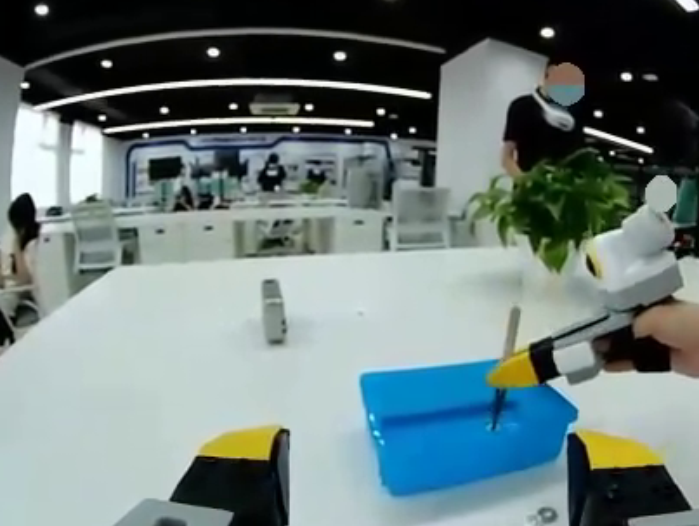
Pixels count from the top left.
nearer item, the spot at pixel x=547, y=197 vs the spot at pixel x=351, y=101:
the spot at pixel x=547, y=197
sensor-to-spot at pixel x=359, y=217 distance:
291.1 cm
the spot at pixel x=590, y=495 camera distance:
6.1 cm
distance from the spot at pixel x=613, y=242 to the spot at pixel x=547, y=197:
47.5 cm
